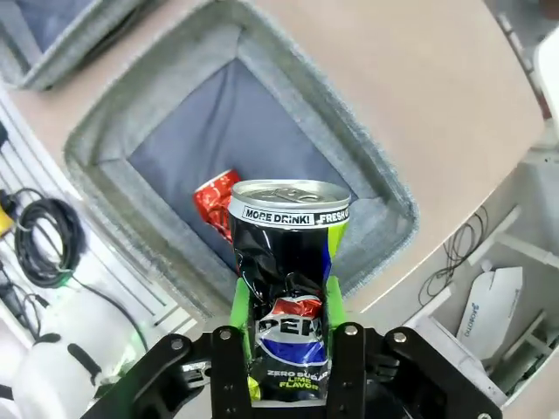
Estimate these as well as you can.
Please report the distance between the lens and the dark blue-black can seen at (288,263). Roughly 0.119 m.
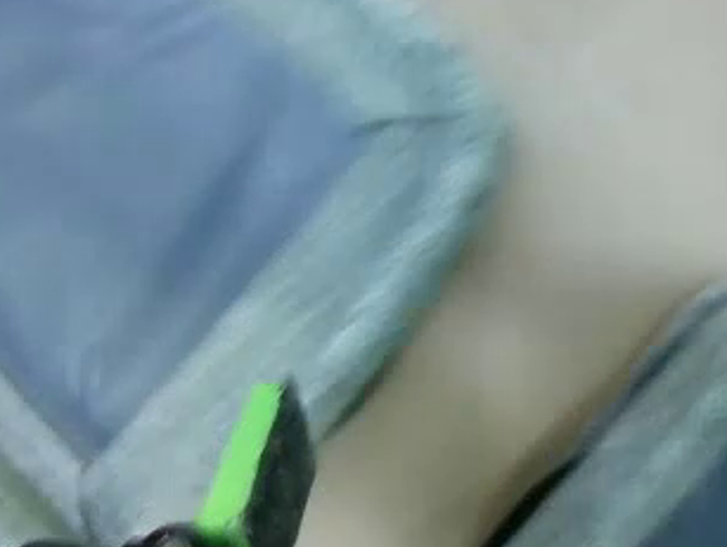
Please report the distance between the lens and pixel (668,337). Roughly 0.263 m.
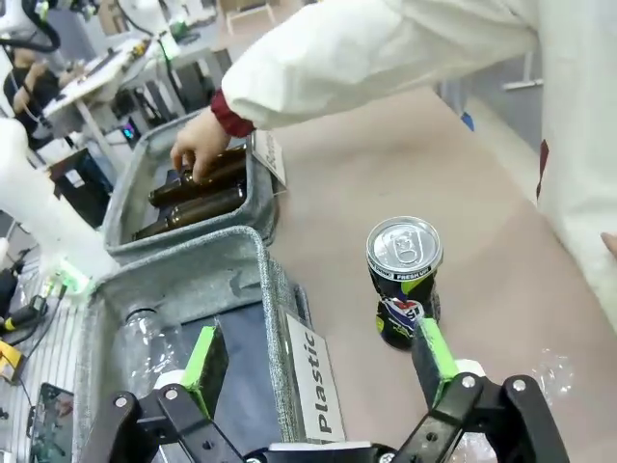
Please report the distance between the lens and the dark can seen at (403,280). Roughly 0.233 m.
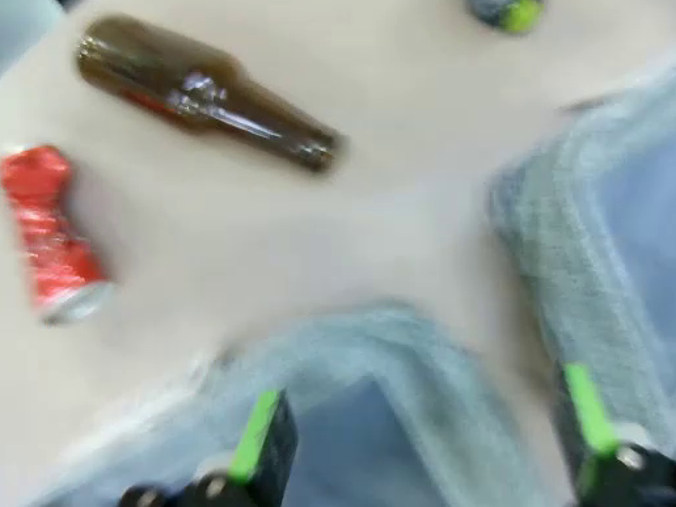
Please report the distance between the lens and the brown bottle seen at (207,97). Roughly 0.248 m.
